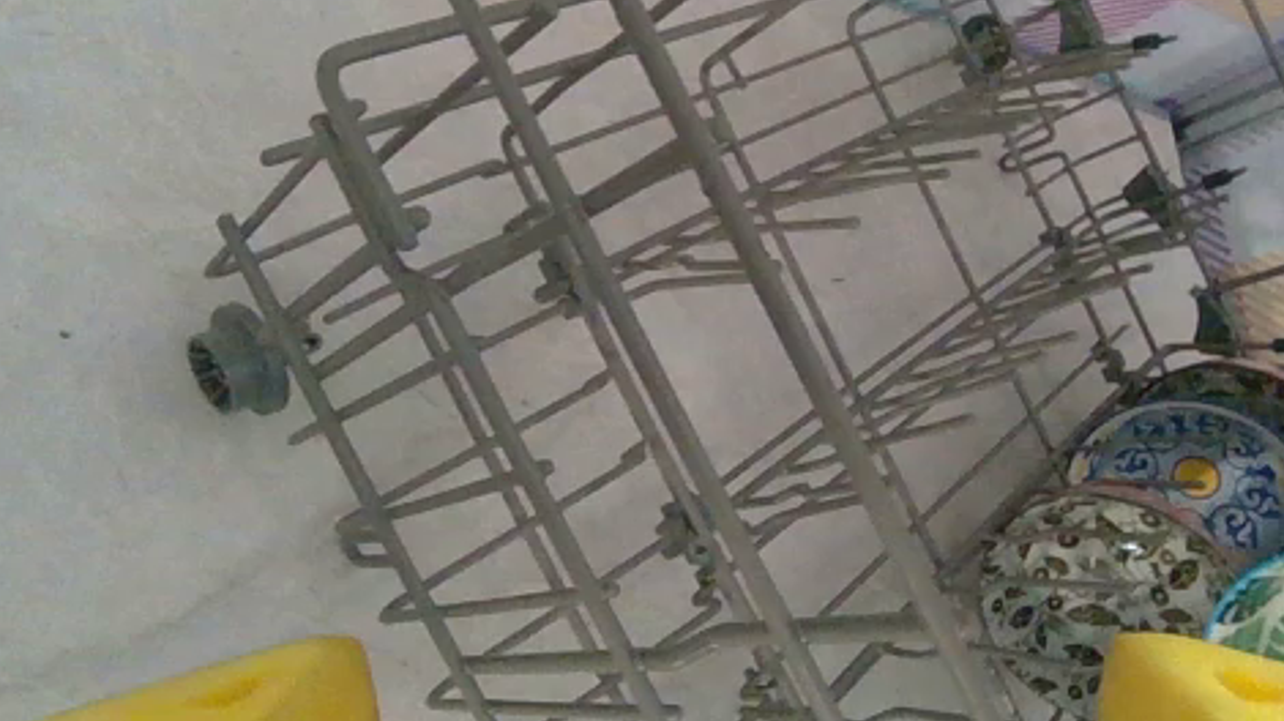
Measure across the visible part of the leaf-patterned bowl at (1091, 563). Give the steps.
True size ≈ 10.7 cm
Opposite edges: (1003, 650), (1185, 514)
Size in the image = √((1185 − 1003)² + (650 − 514)²) = 227 px
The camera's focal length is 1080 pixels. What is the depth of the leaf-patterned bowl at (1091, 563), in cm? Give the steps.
Distance = focal length × true size ÷ size in the image = 1080 × 10.7 ÷ 227 = 50.9 cm
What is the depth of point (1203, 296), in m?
0.606
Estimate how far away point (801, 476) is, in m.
0.474
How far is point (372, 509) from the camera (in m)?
0.302
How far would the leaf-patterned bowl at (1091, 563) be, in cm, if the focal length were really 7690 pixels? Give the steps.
Distance = focal length × true size ÷ size in the image = 7690 × 10.7 ÷ 227 = 362.5 cm
